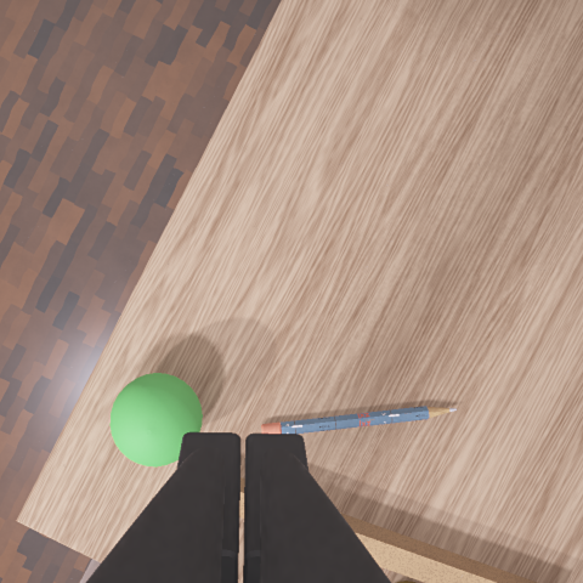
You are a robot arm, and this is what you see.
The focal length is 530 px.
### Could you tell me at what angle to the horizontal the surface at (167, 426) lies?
22°

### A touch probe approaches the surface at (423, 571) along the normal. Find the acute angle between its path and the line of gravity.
0°

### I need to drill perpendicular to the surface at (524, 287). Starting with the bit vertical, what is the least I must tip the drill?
0°

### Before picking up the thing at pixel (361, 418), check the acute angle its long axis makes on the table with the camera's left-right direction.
6°

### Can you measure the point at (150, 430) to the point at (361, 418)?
0.140 metres

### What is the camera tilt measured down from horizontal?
85°

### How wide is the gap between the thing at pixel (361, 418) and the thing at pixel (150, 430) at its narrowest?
0.042 metres

